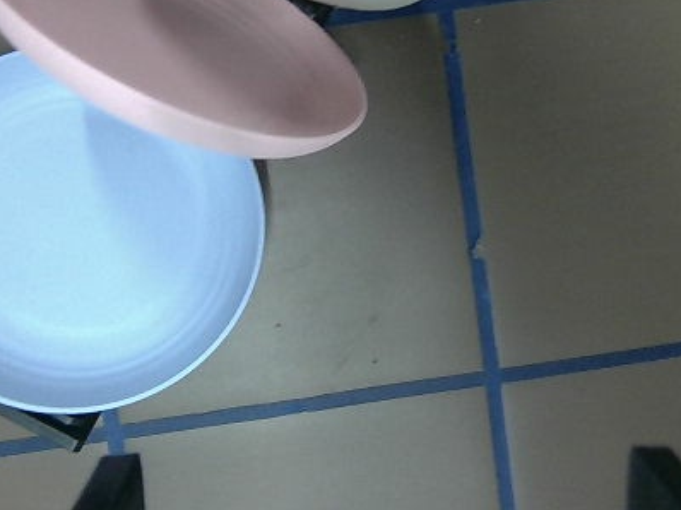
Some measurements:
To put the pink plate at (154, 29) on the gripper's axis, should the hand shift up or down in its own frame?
up
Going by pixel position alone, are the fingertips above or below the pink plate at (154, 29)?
below
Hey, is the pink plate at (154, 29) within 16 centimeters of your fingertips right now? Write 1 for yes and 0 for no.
0
